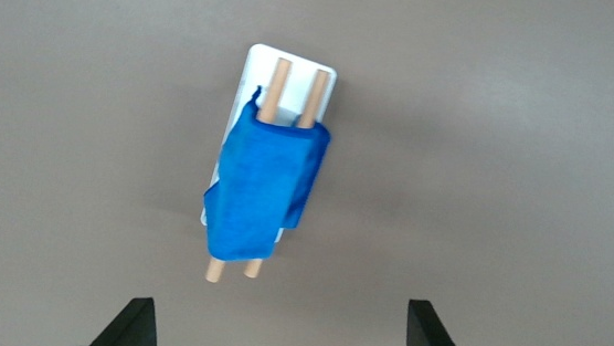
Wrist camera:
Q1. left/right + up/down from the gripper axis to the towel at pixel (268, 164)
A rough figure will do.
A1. 3 centimetres left / 4 centimetres up.

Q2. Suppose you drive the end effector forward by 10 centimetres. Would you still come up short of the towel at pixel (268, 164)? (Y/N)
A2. Y.

